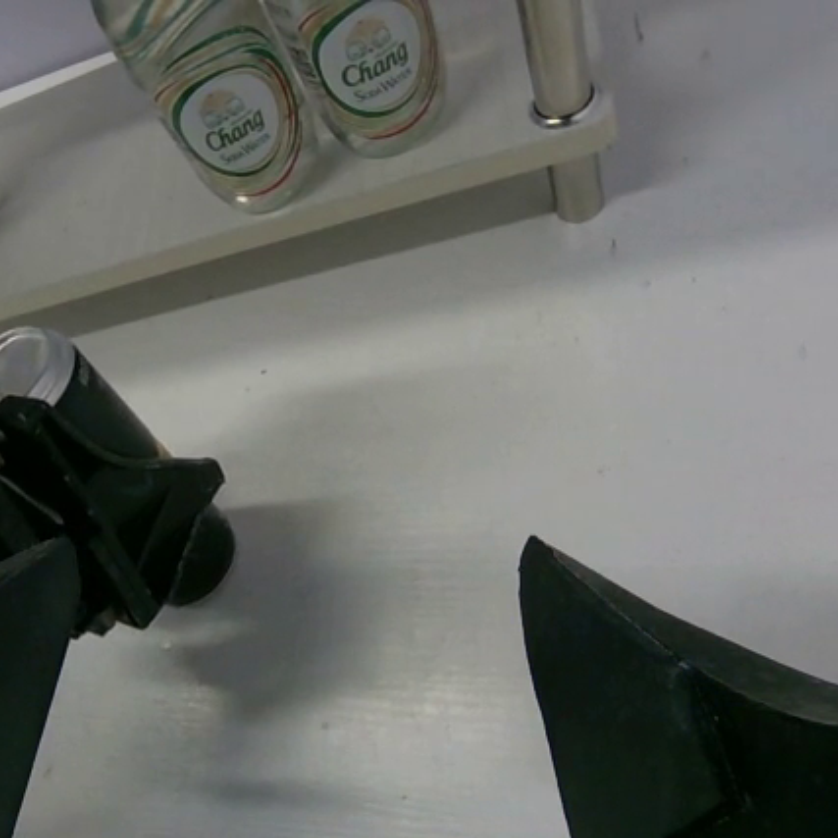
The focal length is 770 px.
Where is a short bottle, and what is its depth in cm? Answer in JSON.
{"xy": [209, 57], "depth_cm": 31.8}
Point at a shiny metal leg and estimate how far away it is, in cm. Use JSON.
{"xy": [574, 177], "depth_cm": 37.0}
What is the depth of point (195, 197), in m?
0.424
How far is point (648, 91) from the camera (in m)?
0.416
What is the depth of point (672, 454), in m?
0.324
